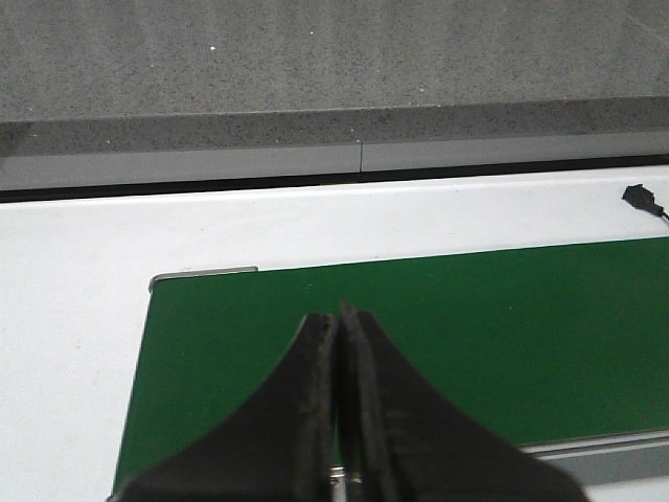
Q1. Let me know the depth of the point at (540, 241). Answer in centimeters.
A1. 50.7

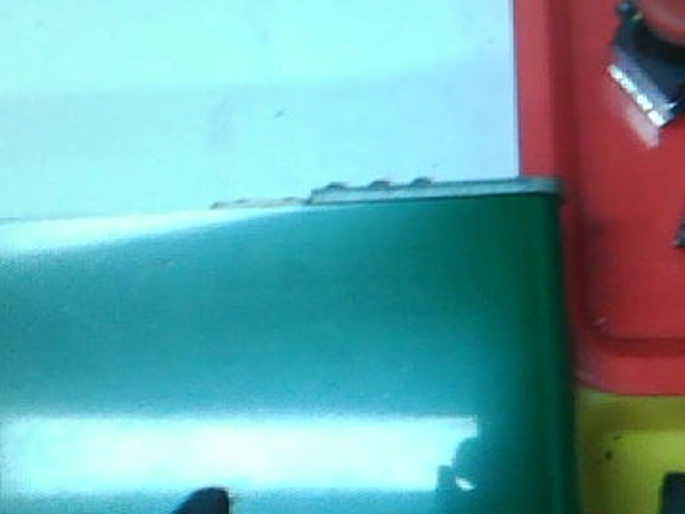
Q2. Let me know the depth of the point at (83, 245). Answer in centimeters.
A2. 31.3

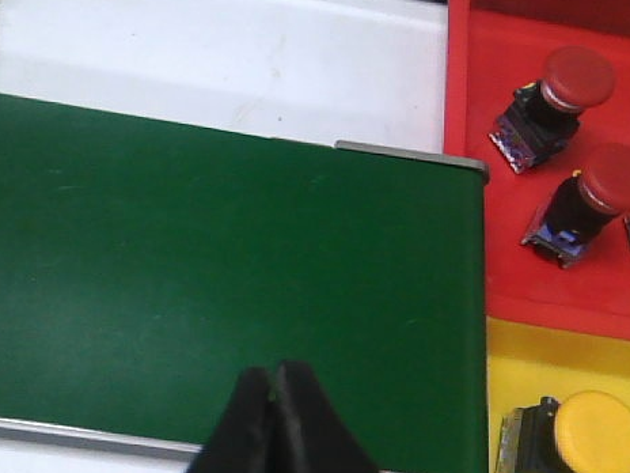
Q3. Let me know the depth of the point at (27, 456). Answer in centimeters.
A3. 31.7

